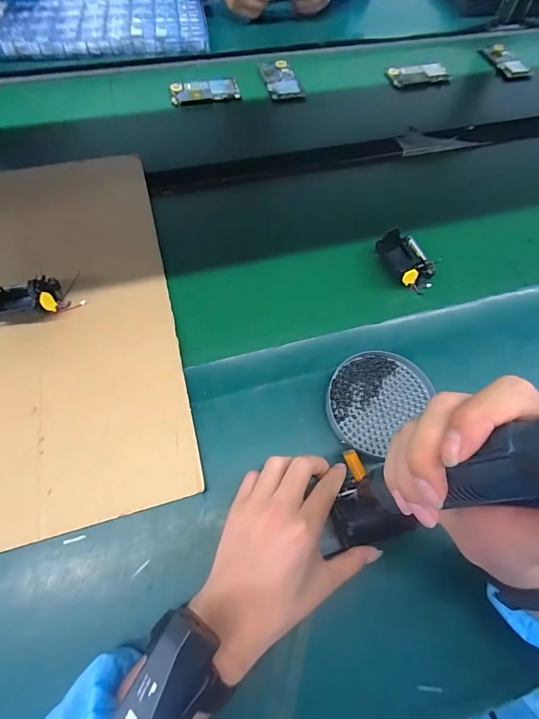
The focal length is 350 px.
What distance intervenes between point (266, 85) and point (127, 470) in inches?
27.33

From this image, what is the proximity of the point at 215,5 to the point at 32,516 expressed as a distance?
1.087 metres

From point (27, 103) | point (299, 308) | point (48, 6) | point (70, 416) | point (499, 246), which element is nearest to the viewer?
point (70, 416)

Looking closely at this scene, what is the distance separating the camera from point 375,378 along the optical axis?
0.390 metres

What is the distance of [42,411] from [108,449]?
0.085 metres

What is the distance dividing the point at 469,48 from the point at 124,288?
866 mm

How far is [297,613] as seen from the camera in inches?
10.39

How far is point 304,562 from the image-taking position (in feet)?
0.880

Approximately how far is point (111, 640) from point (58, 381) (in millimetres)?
252

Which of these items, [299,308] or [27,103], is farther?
[27,103]

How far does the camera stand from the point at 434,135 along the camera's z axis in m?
0.594

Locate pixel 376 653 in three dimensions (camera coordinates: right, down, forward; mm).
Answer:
(94, 258, 311)

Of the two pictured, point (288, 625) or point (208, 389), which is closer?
point (288, 625)

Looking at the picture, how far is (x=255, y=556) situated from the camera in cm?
27.3

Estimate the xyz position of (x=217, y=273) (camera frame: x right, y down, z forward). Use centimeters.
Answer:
(-6.9, -11.3, 46.9)

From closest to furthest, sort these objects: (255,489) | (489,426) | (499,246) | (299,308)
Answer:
(489,426), (255,489), (299,308), (499,246)

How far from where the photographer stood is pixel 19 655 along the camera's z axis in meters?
0.297

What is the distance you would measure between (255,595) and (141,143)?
72.1 centimetres

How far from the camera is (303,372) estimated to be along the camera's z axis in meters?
0.398

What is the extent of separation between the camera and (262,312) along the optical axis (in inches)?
18.06

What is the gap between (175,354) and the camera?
0.404 meters

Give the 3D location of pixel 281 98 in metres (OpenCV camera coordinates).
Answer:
(0.021, -0.474, 0.646)

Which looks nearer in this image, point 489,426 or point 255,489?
point 489,426
